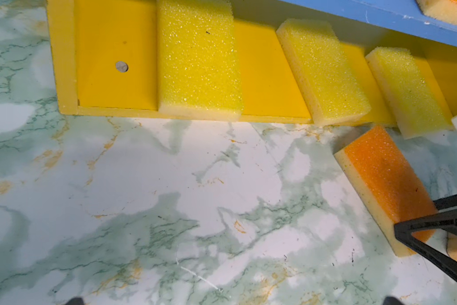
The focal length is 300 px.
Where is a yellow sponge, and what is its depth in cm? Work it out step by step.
Pixel: (196, 53)
Opposite edges: (158, 52), (235, 51)
Apparent size = √((235 - 158)² + (52 - 51)²) = 77 px
Actual size ≈ 7.0 cm
Distance from the camera = focal length · actual size / apparent size = 300 · 7.0 / 77 = 27.3 cm
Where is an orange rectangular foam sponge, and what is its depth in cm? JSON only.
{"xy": [386, 183], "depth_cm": 31.2}
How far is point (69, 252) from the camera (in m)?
0.191
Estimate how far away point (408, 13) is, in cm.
19.7
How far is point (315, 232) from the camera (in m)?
0.275
